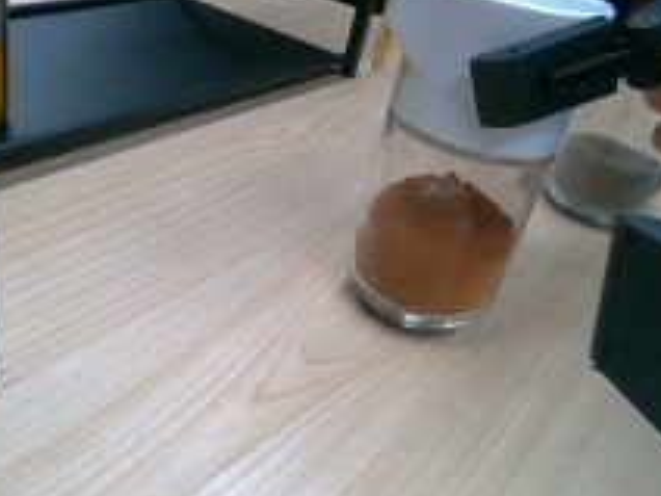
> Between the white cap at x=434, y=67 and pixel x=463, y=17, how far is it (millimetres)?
19 mm.
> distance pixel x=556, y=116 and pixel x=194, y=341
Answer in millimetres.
147 mm.
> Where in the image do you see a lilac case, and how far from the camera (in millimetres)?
I can't answer that: there isn't a lilac case in the photo.
